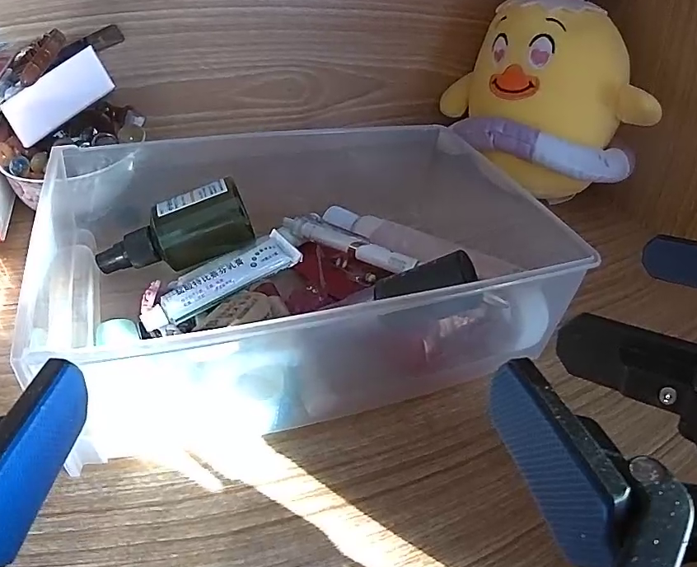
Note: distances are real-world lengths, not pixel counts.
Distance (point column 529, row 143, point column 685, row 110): 16.3 centimeters
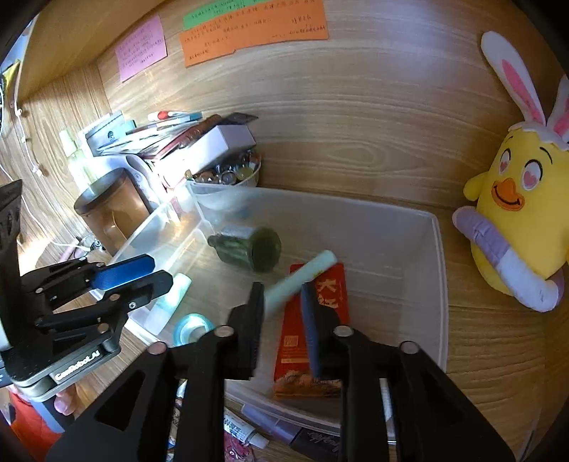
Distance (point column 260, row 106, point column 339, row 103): 10.4 centimeters
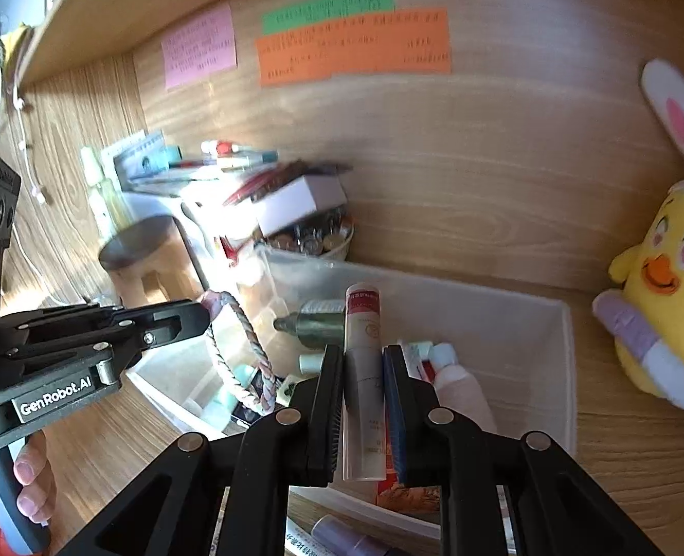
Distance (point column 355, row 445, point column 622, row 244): 32.3 centimeters
